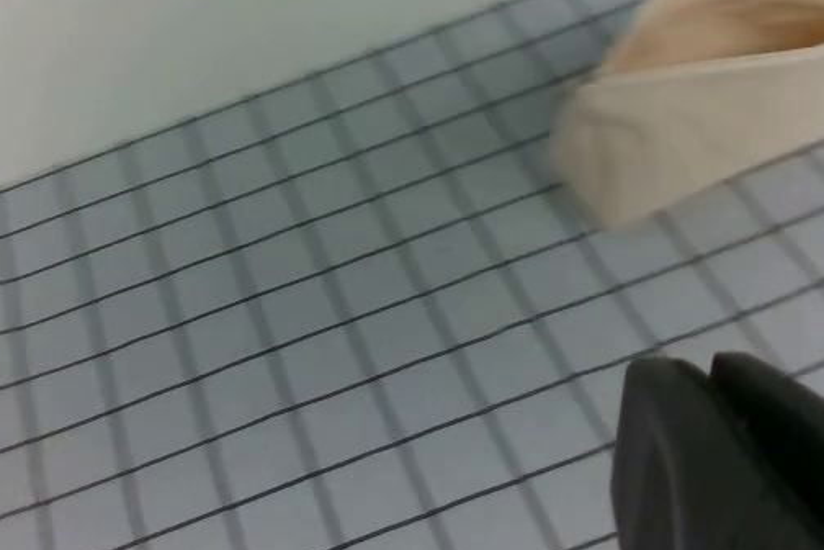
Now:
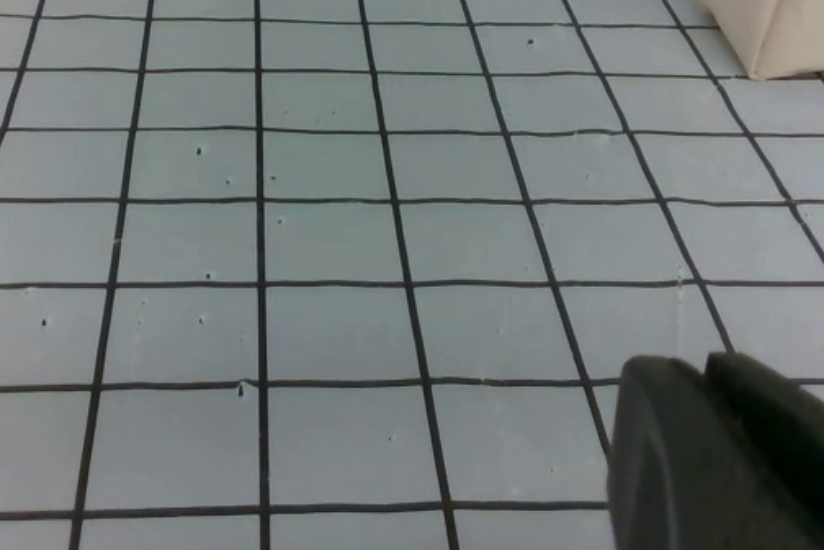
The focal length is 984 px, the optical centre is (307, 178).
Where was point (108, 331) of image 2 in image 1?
out of view
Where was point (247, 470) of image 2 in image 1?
out of view
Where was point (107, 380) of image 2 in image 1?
out of view
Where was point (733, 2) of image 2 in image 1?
[574, 175]
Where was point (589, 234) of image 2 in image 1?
[520, 428]
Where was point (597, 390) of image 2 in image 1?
out of view
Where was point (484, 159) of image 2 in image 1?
[437, 380]
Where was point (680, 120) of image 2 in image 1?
[561, 292]
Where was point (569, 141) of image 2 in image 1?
[490, 341]
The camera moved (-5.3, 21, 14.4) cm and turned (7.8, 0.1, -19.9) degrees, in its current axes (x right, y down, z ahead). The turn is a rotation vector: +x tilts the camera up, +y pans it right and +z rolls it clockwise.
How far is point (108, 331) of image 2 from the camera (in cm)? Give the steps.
Match in image 1: out of view, so can't triangulate
Depth by eye ≈ 31.3 cm
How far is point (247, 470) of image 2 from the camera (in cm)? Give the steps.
Match in image 1: out of view, so can't triangulate
Depth by eye ≈ 27.7 cm
